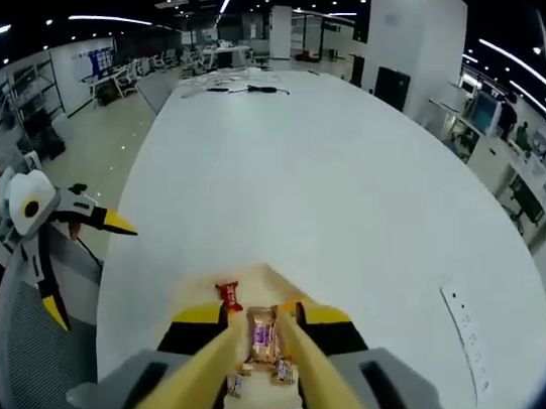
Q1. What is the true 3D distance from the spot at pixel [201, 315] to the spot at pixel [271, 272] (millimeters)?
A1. 195mm

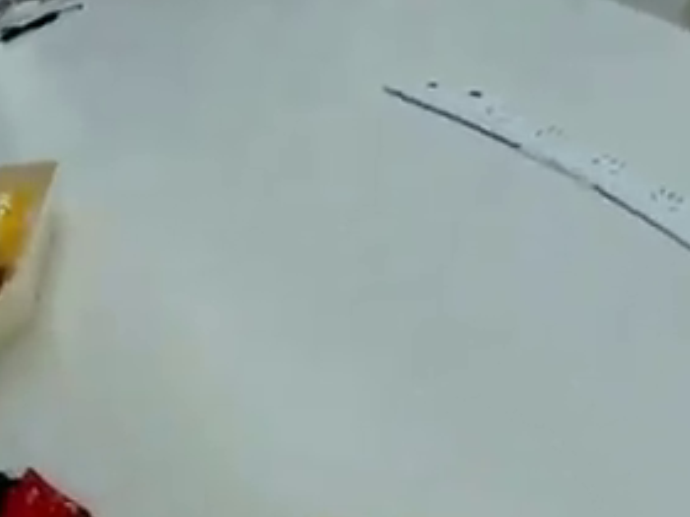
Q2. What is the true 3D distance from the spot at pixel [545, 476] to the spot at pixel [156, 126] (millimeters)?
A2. 357mm

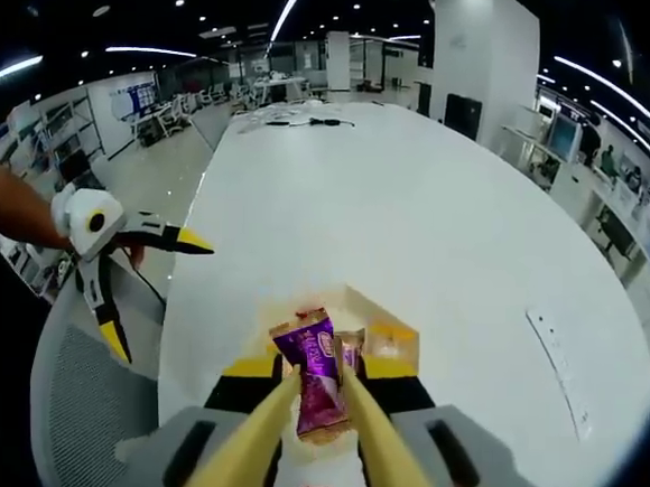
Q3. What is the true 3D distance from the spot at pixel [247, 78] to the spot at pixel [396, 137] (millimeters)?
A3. 6059mm

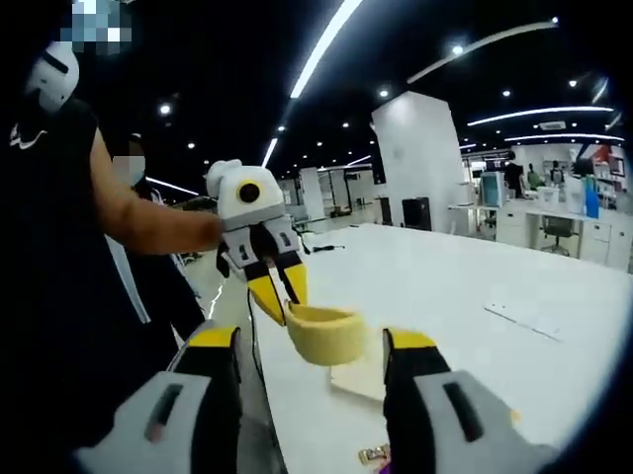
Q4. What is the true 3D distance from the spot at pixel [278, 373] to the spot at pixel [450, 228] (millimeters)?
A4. 3171mm

